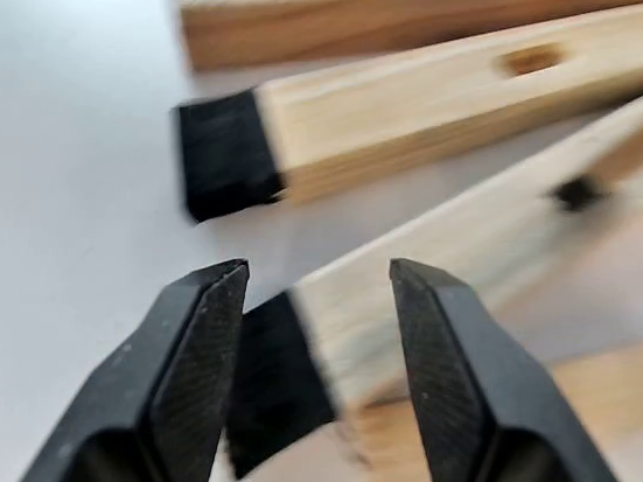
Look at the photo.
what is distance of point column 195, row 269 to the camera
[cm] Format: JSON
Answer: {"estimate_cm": 12.0}
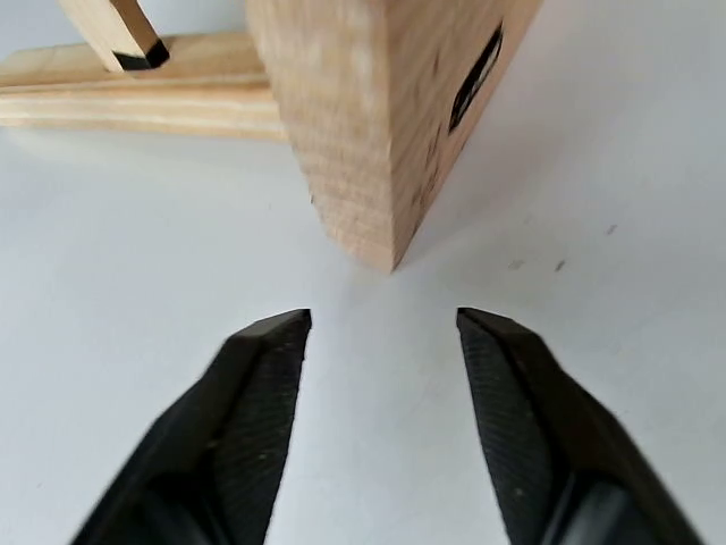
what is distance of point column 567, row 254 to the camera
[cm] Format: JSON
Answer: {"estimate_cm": 12.2}
